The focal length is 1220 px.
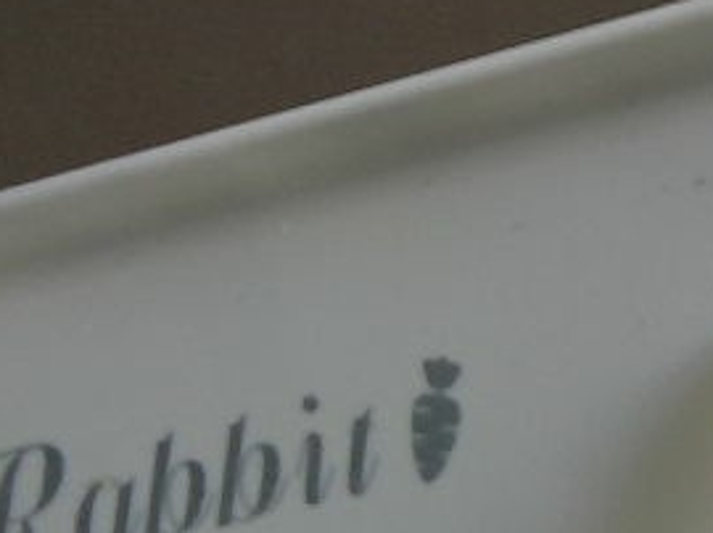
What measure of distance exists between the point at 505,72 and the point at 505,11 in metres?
0.012

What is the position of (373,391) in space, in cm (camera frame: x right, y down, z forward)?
(0.3, 1.8, 17.5)

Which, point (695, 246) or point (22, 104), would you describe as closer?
point (695, 246)

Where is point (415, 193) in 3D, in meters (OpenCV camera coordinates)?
(0.008, -0.010, 0.172)

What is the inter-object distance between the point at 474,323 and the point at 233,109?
47 mm

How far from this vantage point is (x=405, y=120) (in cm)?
16.8

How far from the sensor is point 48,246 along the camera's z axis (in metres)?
0.187

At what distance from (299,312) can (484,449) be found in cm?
3.3

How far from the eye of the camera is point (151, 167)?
178 millimetres

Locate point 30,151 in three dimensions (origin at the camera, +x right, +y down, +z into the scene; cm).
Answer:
(-4.8, -1.8, 19.2)

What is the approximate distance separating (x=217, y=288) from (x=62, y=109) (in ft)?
0.121

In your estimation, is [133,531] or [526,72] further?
[133,531]

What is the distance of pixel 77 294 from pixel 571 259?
0.240 ft

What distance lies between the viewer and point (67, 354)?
0.189 meters

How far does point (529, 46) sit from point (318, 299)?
0.154 feet

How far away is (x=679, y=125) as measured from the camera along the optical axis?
0.161 metres

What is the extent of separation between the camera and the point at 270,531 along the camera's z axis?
18.1 cm

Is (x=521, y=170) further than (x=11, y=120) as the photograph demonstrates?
No

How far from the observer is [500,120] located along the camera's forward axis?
16.6 centimetres

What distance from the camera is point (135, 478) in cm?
18.7

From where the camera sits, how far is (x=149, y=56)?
0.186m
